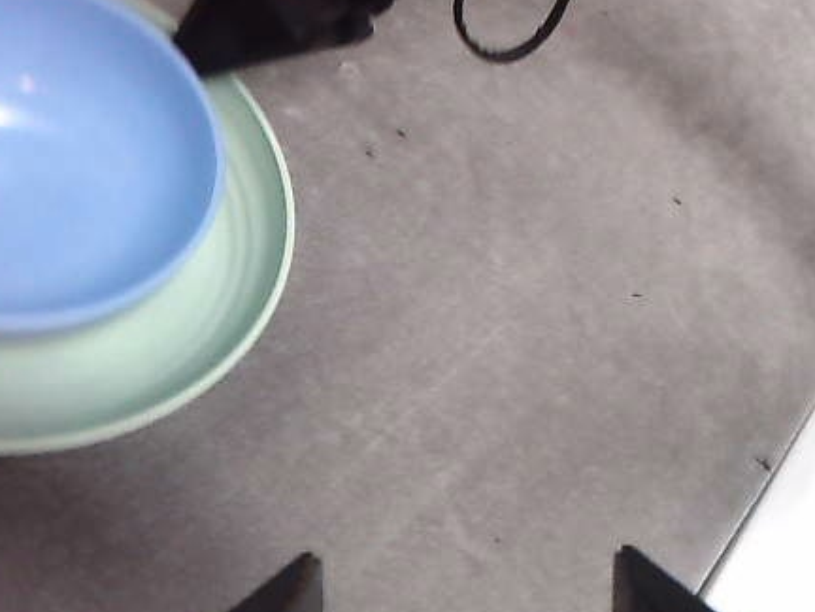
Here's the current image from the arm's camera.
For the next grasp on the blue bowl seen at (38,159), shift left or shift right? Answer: Left, no doubt.
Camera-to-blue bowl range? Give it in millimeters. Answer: 325 millimetres, roughly.
